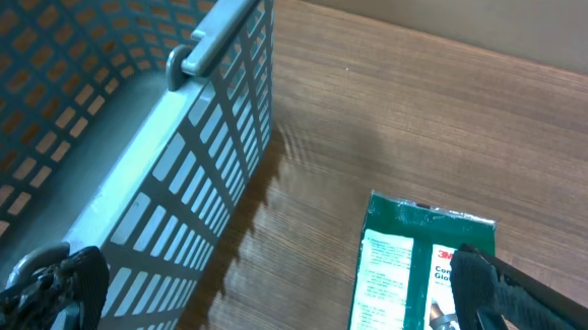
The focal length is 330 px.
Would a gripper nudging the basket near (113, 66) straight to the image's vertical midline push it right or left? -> right
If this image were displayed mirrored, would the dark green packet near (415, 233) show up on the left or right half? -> left
